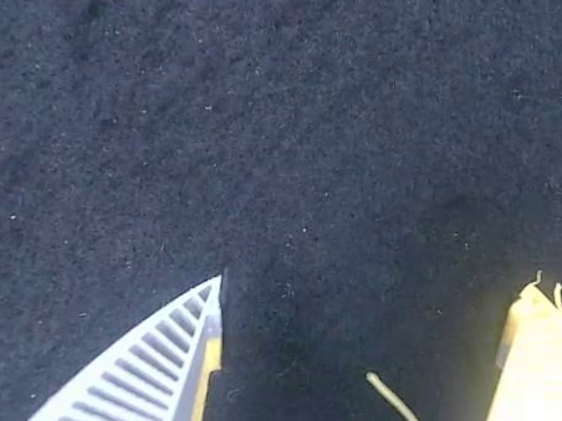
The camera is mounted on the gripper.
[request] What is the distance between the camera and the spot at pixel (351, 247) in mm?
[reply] 169
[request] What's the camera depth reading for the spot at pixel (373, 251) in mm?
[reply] 171
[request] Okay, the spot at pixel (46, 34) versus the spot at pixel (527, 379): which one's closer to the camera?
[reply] spot at pixel (527, 379)
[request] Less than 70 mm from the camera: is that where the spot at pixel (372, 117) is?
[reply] no
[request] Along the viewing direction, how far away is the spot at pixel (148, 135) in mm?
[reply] 160
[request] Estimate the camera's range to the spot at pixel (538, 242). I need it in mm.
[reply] 183
